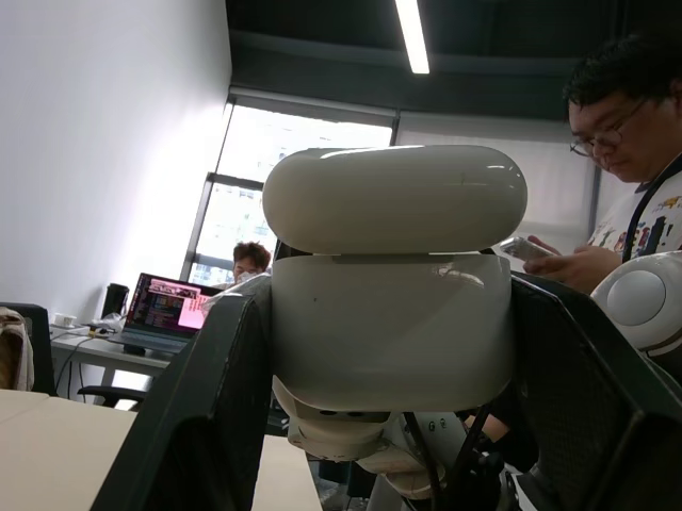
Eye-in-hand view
[request] Report the depth value at the white case near (393, 281). [centimetres]
[reply] ~8.6 cm
[request] Find the depth of point (250, 473). [centimetres]
[reply] ~7.3 cm
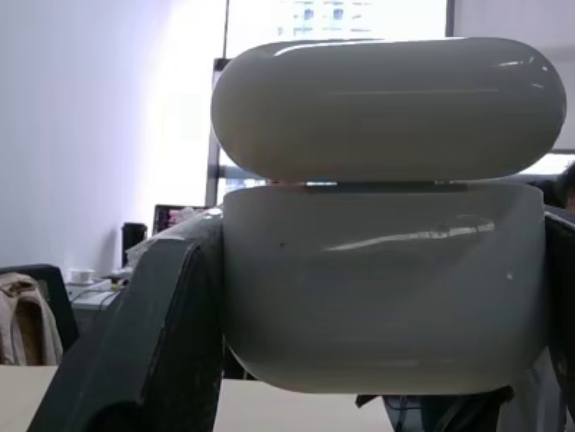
[request] Report the depth value at the case near (386, 259). [centimetres]
[reply] ~8.6 cm
[request] Find the depth of point (272, 63). [centimetres]
[reply] ~8.4 cm
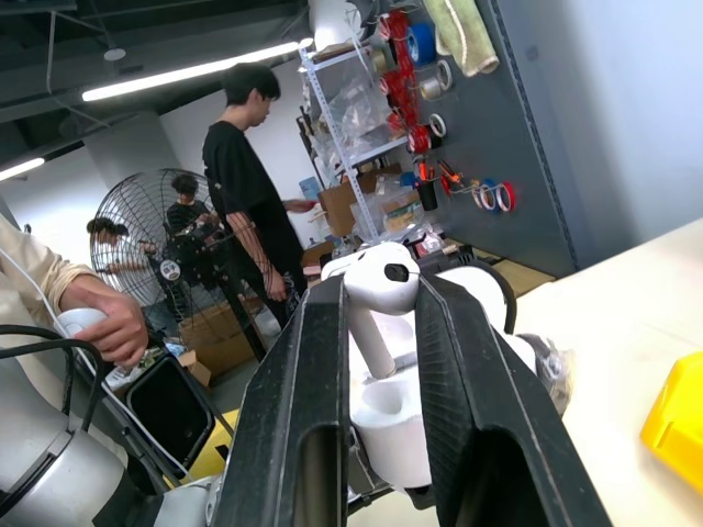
[request] Report the depth value at point (554, 169). [centimetres]
[reply] ~97.0 cm
[request] Find the depth of point (387, 19). [centimetres]
[reply] ~127.0 cm
